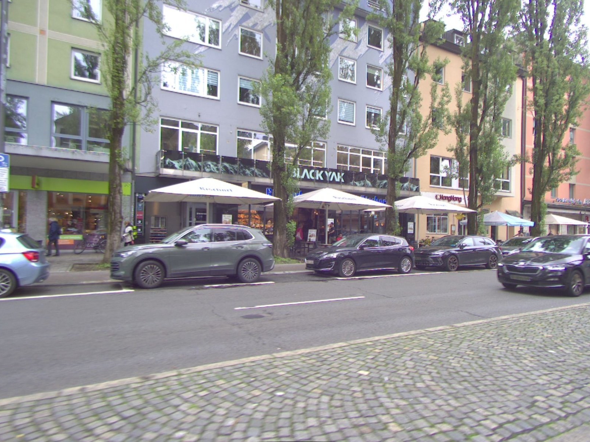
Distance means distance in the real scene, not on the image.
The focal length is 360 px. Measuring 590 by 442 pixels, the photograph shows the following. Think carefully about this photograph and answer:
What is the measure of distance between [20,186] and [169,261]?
12.1 metres

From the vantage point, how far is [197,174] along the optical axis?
19.3 meters

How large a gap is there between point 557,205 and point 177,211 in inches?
1405

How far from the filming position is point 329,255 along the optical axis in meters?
11.8

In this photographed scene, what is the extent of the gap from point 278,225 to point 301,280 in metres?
6.54

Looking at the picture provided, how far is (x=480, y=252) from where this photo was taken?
617 inches

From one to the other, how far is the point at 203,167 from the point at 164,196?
278cm

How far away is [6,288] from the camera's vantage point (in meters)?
7.99

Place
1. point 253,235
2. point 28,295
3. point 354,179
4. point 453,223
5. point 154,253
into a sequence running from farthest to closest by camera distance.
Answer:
point 453,223
point 354,179
point 253,235
point 154,253
point 28,295

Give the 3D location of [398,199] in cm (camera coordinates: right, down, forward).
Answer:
(646, -127, 2253)

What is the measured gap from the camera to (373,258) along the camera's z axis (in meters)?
12.7

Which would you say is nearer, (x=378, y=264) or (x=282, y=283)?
(x=282, y=283)

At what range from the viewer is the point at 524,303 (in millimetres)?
7244

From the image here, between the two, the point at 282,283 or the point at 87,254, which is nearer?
the point at 282,283

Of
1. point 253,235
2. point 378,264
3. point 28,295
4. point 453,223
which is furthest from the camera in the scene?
point 453,223

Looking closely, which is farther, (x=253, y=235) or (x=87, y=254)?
(x=87, y=254)

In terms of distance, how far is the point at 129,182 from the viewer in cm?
1900

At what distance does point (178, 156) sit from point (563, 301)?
17.1m

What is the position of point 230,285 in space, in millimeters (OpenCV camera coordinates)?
(-1698, 1634, 9608)

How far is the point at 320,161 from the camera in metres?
25.3

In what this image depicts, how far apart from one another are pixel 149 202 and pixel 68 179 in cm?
479

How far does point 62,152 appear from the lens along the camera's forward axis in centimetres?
1609

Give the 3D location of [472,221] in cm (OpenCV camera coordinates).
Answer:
(1155, 3, 2347)
